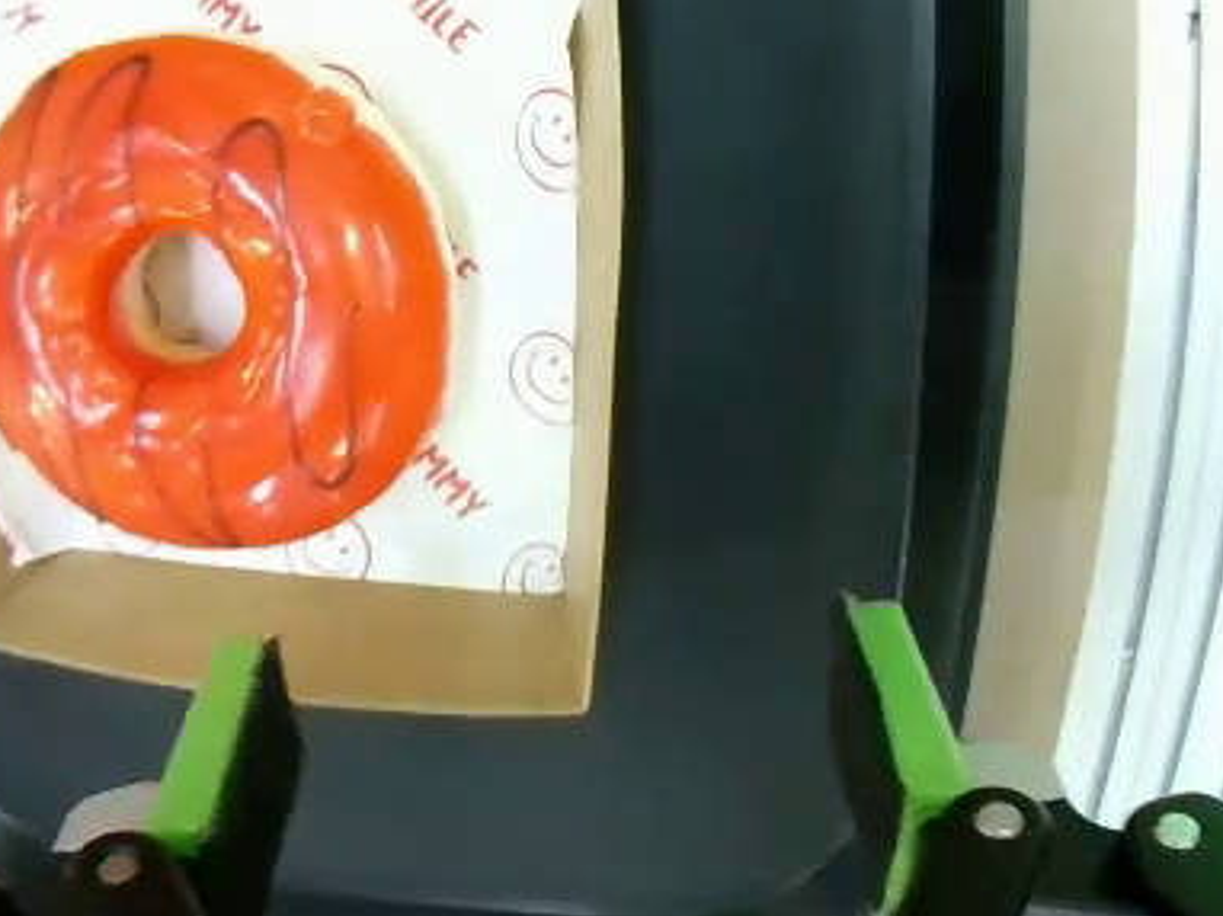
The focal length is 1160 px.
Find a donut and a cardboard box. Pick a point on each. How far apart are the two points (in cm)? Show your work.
Donut: at (251, 443), depth ≈ 19.3 cm
Cardboard box: at (363, 645), depth ≈ 22.0 cm
Offset across the image ≈ 4.6 cm
Depth offset = 22.0 - 19.3 = 2.7 cm
Total distance = √(offset across the image² + depth offset²) = √(4.6² + 2.7²) = 5.3 cm
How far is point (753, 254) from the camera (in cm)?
21.0
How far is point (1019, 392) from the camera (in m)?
0.206
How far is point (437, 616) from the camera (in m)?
0.223
